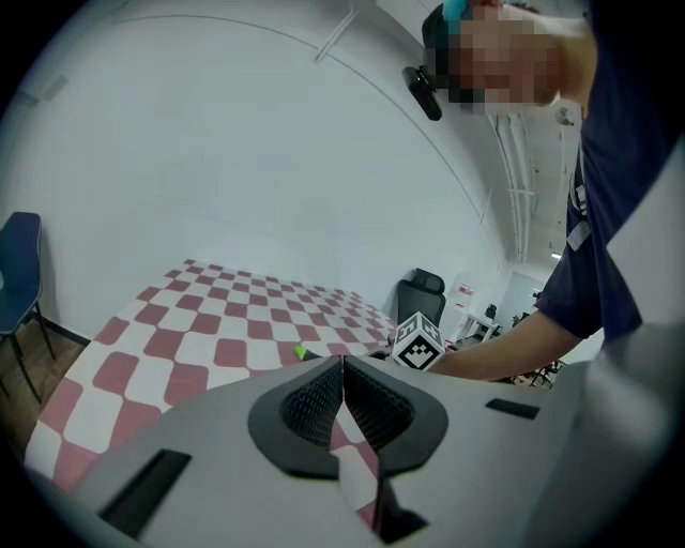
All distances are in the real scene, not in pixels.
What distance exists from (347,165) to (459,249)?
52.31 inches

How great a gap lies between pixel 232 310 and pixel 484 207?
226.6 centimetres

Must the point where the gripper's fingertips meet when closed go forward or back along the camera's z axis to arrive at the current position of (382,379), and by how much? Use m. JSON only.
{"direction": "back", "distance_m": 0.037}

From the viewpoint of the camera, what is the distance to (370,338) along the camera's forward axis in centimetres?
55.3

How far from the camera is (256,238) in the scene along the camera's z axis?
2.372 feet

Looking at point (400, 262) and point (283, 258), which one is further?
point (400, 262)

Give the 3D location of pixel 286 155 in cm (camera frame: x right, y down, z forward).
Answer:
(-26.0, -55.9, 64.3)

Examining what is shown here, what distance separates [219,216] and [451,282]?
1.930 meters

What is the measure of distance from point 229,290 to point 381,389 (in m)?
0.628

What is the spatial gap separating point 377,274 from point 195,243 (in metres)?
1.055

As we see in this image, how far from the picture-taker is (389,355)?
309mm

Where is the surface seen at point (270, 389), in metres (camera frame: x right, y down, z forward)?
(-0.034, 0.055, 0.064)

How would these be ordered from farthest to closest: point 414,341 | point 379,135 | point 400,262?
point 400,262 → point 379,135 → point 414,341

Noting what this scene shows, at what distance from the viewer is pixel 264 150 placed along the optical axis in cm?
59.5

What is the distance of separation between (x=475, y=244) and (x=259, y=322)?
2088 mm

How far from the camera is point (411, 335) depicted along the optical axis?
0.245 metres

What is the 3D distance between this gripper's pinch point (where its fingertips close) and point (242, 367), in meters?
0.288

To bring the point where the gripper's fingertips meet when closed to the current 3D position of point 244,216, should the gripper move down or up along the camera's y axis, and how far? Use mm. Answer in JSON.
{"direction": "up", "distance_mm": 321}

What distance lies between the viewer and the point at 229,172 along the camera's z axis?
0.568m

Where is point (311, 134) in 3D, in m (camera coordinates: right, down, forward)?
(-0.144, -0.687, 0.642)

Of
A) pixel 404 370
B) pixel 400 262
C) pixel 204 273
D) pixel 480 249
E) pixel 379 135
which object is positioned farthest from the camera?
pixel 480 249

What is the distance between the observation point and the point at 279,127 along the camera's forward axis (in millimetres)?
576

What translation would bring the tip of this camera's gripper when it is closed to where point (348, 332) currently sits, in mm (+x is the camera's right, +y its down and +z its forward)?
(17, 152, 438)

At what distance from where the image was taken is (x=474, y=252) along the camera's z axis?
59.91 inches

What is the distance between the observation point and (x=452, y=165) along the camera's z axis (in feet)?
3.311

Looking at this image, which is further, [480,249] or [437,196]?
[480,249]

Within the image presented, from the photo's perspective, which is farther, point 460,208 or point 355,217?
point 460,208
